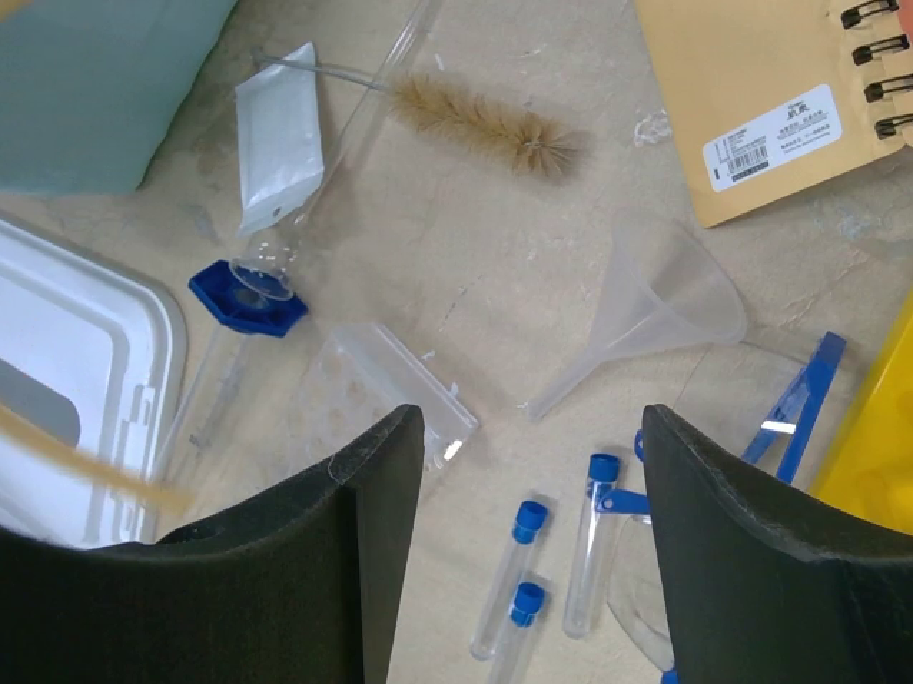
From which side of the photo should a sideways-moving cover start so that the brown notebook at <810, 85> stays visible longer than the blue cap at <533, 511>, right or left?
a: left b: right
a: left
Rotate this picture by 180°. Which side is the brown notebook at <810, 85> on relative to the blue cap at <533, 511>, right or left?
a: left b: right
a: left
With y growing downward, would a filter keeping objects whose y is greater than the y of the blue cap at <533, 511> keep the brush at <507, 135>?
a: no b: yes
a: no
